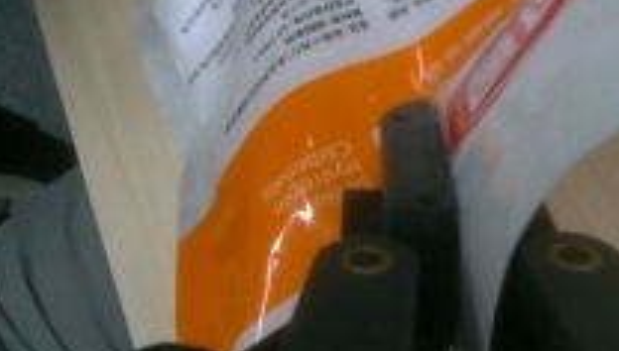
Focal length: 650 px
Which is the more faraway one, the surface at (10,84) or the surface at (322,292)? the surface at (10,84)
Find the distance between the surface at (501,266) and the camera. roughly 7 cm
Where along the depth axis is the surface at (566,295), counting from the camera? roughly 6 cm
